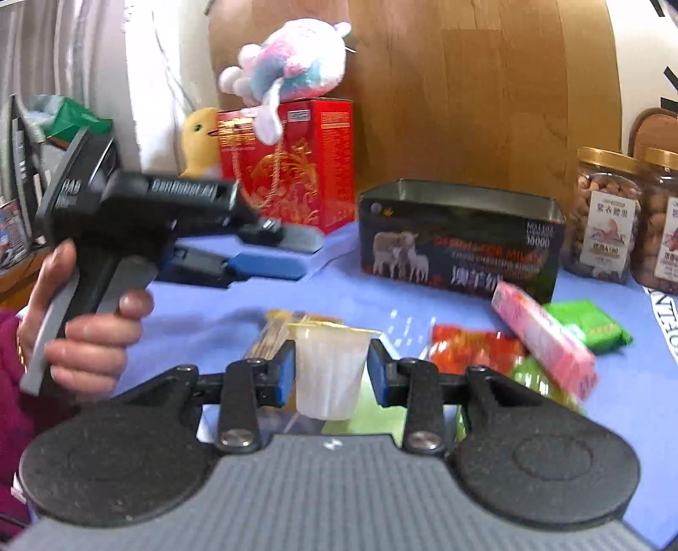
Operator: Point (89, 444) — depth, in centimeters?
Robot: 4.2 centimeters
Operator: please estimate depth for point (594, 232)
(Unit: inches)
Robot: 10.0 inches
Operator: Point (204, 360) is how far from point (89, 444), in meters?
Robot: 0.184 meters
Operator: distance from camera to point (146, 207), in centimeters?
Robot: 14.2 centimeters
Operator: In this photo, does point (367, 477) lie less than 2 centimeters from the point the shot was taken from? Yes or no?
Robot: no
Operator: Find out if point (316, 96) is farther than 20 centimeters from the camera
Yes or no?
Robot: yes
